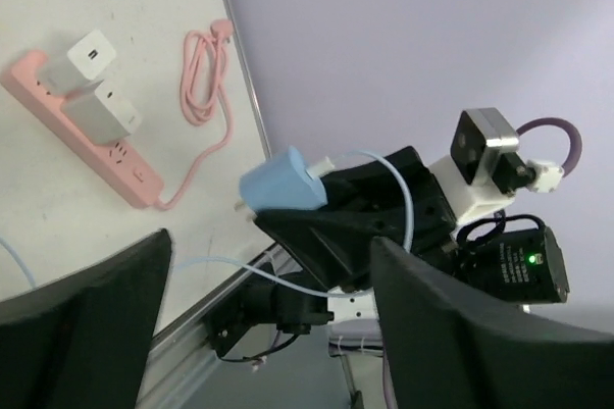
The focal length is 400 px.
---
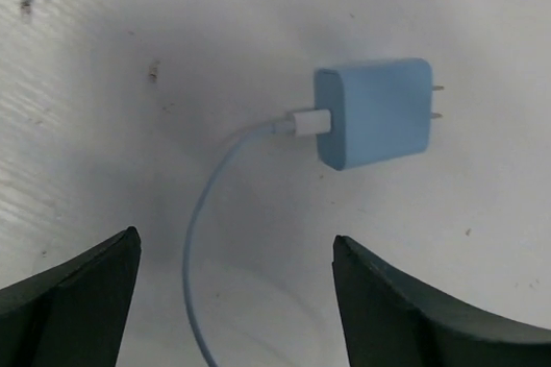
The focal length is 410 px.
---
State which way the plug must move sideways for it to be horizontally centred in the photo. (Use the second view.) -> Left.
